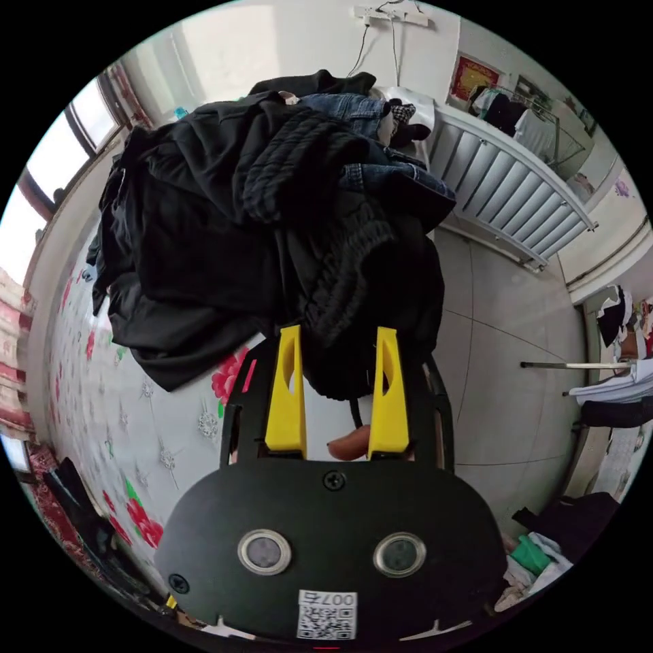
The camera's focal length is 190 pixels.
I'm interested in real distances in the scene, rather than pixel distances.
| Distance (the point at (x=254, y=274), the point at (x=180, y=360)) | 16.9 cm |
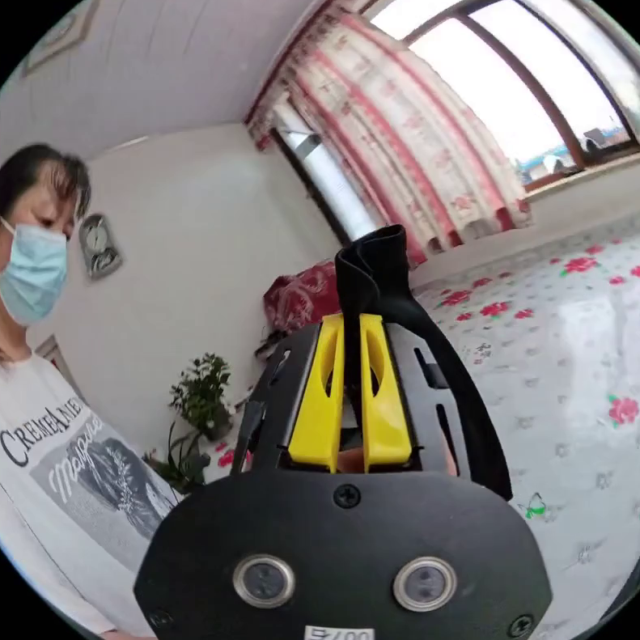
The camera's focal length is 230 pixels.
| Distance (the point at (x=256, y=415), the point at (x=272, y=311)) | 178.1 cm |
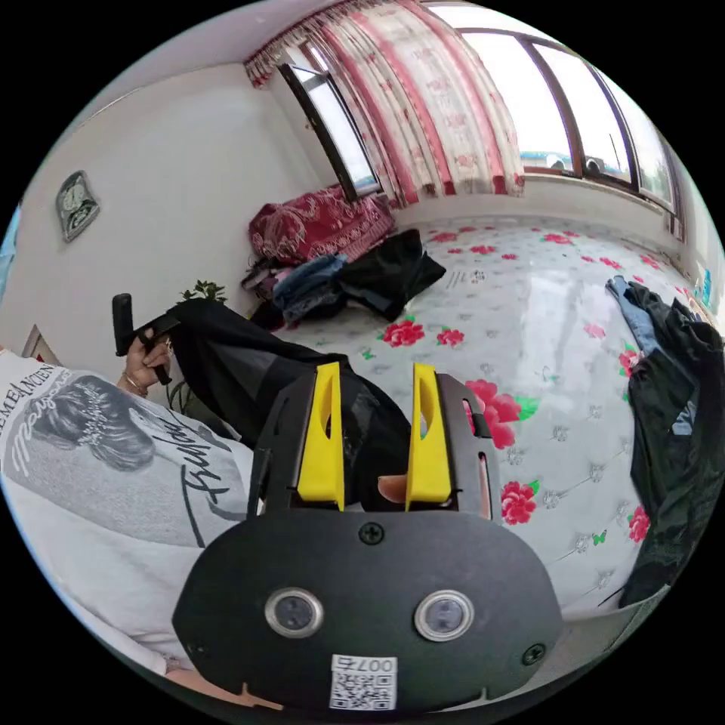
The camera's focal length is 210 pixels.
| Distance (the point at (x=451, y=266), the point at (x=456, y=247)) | 29.8 cm |
